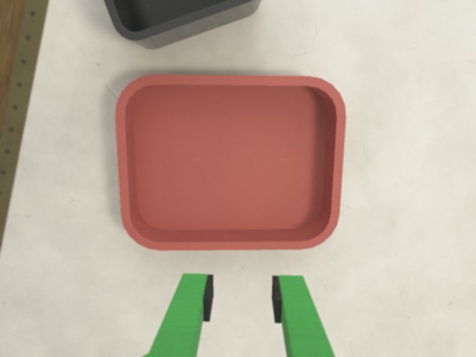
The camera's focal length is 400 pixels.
**how far till the fingertips are even with the tray seen at (230, 161)
(in centimetres)**
About 22.3 cm, forward only.

**Along the viewing direction, how far away is pixel (79, 70) in centimetres?**
Close to 34.4 cm.

**What move in the gripper's own frame would carry the fingertips to pixel (430, 123) in centimetres?**
Roughly 16.8 cm right, 3.8 cm up and 23.6 cm forward.

**Is pixel (171, 149) positioned less than 10 cm from the arm's fingertips?**
no

**does the tool need to go right to center on the tray seen at (230, 161)**
no

**How far left/right must the TCP travel to sit in line with pixel (79, 70) in centimetres?**
I'd say 14.1 cm left.

